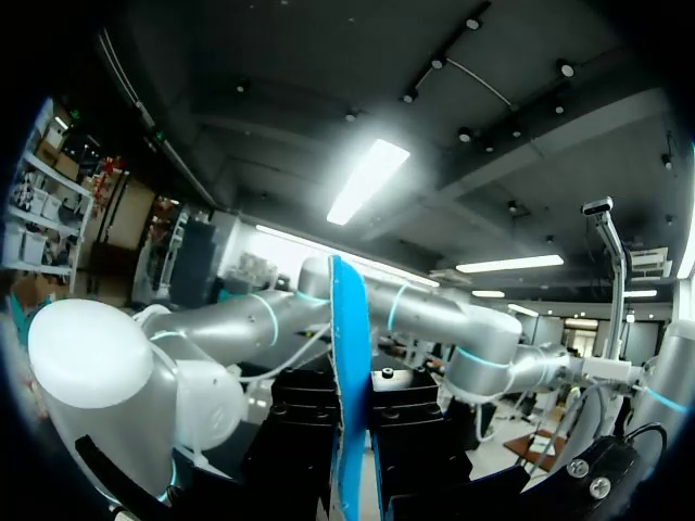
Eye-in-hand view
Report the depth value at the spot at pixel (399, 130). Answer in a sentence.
The spot at pixel (399, 130) is at a depth of 239.2 cm.
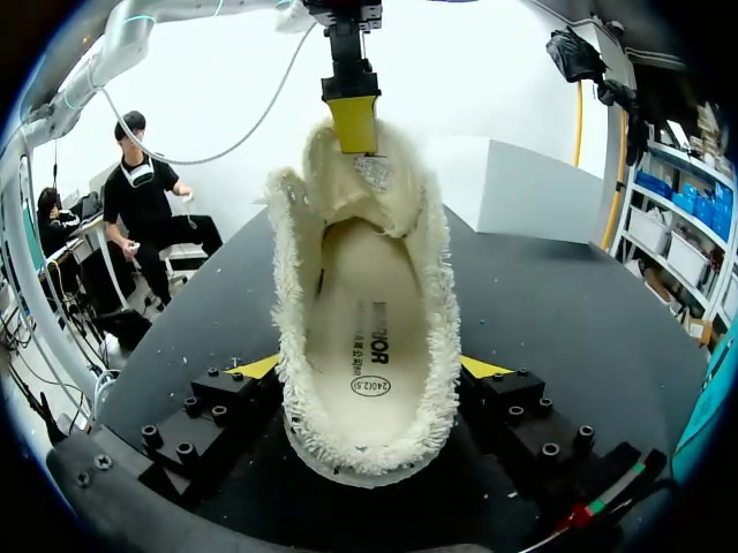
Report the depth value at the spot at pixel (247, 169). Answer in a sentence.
The spot at pixel (247, 169) is at a depth of 137.6 cm.
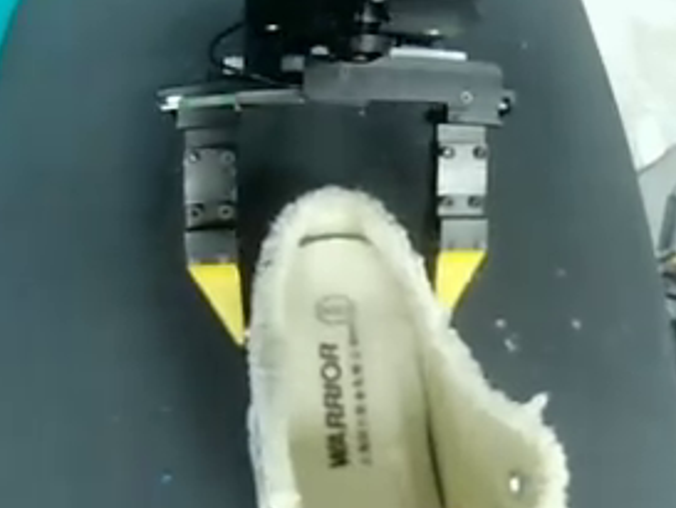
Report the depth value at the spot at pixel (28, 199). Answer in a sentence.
The spot at pixel (28, 199) is at a depth of 24.8 cm.
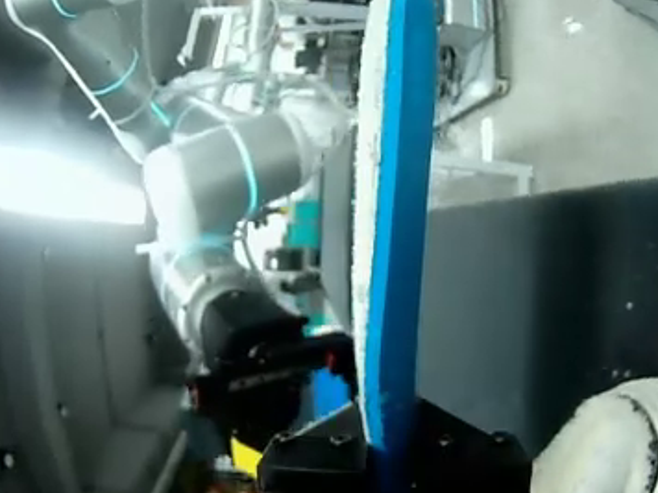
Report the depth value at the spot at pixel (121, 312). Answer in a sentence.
The spot at pixel (121, 312) is at a depth of 470.1 cm.
